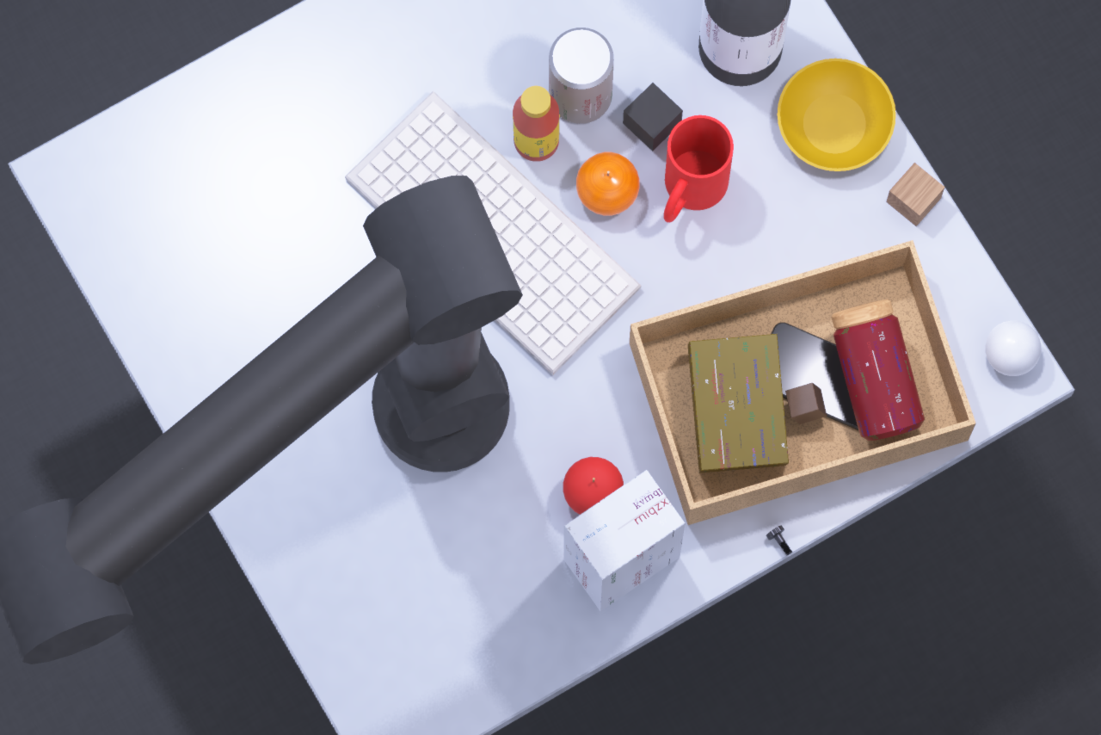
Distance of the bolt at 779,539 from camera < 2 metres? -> no
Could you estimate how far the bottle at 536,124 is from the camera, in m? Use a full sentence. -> Relative to the camera, the bottle at 536,124 sits at a depth of 3.92 metres.
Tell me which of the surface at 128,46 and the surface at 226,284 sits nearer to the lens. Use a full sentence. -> Looking at the surface at 128,46 and the surface at 226,284, the camera sits closer to the surface at 226,284.
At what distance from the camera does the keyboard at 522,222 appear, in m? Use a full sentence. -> The distance between the lens and the keyboard at 522,222 is 3.98 metres.
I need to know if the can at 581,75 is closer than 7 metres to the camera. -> yes
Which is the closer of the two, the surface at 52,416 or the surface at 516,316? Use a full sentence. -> Comparing how far the surface at 52,416 and the surface at 516,316 are from the camera, the nearer is the surface at 516,316.
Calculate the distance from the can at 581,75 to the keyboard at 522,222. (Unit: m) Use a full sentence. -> The keyboard at 522,222 lies at a distance from the can at 581,75 of about 0.17 metres.
